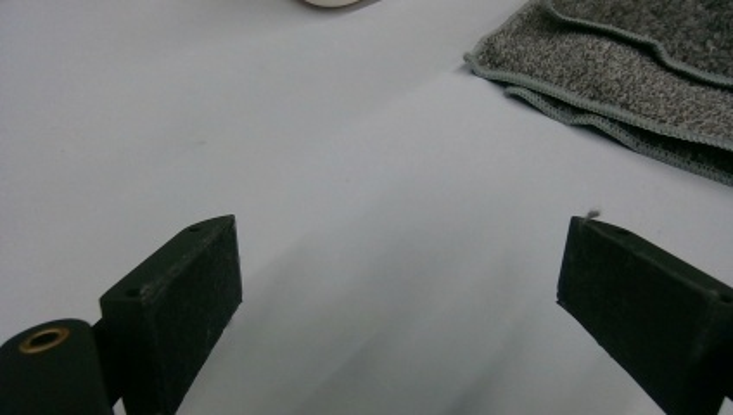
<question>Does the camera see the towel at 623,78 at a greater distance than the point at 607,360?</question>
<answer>Yep.</answer>
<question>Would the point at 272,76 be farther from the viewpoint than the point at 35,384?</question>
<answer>Yep.</answer>
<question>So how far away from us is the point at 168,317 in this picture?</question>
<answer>2.6 inches.</answer>
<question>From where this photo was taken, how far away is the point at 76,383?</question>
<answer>2.0 inches.</answer>
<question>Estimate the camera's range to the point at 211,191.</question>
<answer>7.0 inches.</answer>
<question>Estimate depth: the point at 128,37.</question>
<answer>10.1 inches.</answer>
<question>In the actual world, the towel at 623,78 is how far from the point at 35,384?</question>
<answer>9.6 inches.</answer>
